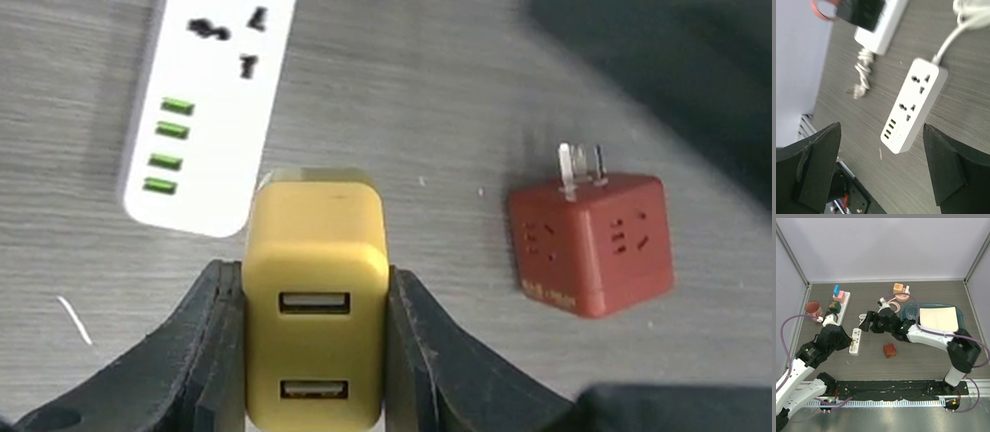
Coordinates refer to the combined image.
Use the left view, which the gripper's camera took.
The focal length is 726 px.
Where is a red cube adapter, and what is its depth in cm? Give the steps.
Location: (588, 244)
Edges: (512, 240), (668, 220)
Span in the image = sqrt((668 - 512)**2 + (240 - 220)**2) = 157 px
Actual span ~ 7.4 cm
Depth = focal length * actual span / span in the image = 726 * 7.4 / 157 = 34.2 cm
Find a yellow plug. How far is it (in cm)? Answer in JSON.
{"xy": [316, 333], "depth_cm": 12.6}
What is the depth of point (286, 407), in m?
0.130
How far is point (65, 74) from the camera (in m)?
0.288
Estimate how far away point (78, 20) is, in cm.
28.8
